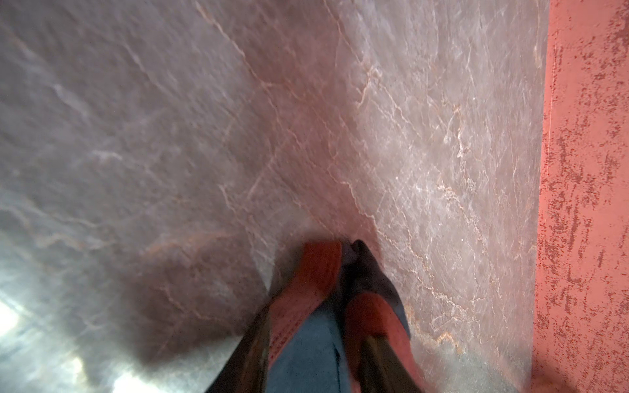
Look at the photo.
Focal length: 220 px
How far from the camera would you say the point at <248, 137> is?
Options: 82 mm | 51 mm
82 mm

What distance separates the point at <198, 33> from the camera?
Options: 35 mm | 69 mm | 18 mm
69 mm

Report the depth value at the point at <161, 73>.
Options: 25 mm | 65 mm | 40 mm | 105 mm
65 mm

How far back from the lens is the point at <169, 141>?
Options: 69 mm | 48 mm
69 mm

